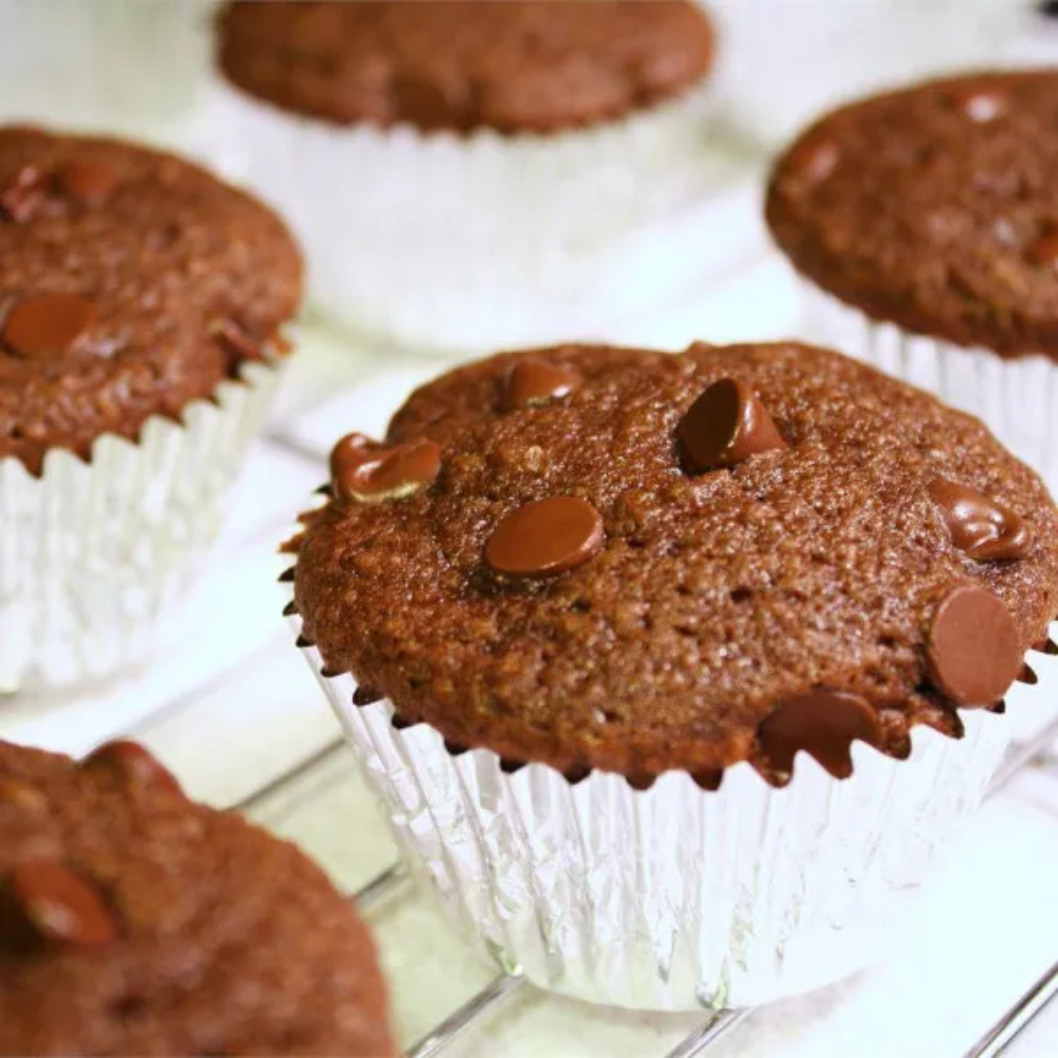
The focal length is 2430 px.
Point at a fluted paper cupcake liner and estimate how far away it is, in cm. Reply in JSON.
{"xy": [674, 856], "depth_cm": 21.9}
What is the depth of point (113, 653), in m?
0.282
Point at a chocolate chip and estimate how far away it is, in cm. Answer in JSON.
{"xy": [972, 648], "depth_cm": 21.6}
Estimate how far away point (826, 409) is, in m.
0.236
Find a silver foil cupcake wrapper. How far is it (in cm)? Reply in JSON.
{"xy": [475, 217], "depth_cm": 34.8}
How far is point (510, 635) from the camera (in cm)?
21.8
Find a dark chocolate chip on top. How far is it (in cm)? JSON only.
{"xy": [381, 468], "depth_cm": 23.6}
